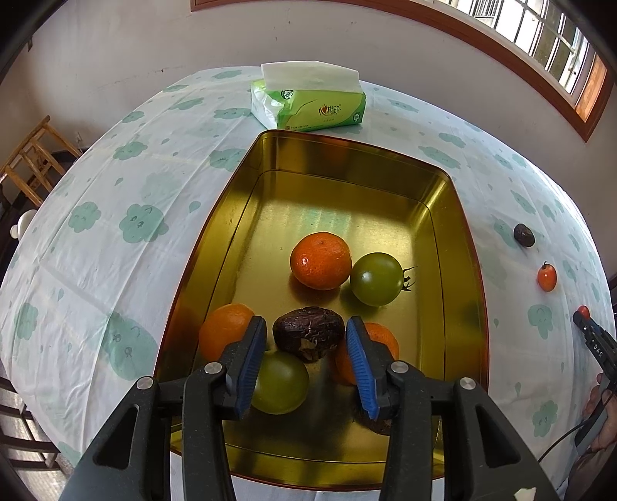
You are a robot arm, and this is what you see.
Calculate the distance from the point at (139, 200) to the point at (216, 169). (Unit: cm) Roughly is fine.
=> 9 centimetres
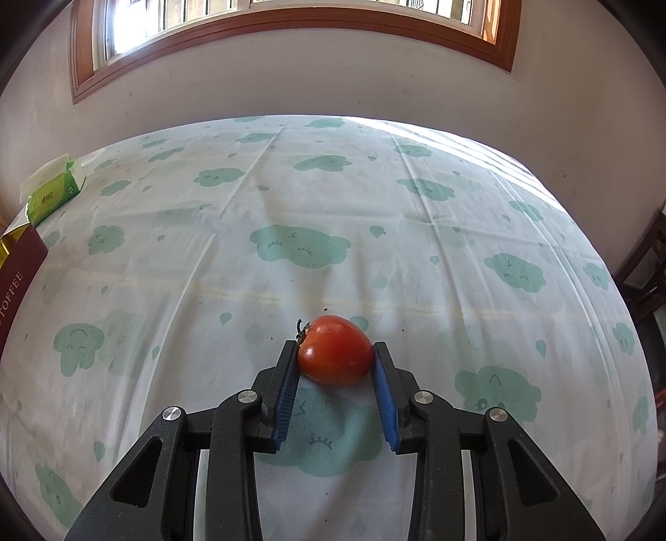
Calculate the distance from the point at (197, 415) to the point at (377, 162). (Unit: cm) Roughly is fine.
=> 31 centimetres
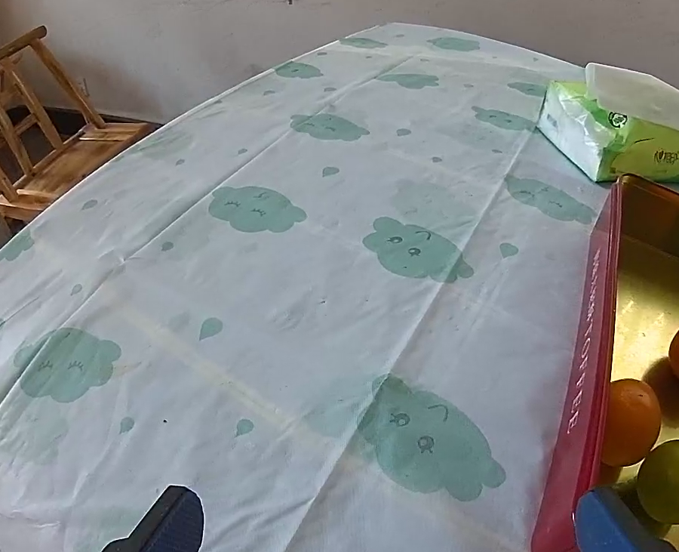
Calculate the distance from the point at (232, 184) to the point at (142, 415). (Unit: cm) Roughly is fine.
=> 18 centimetres
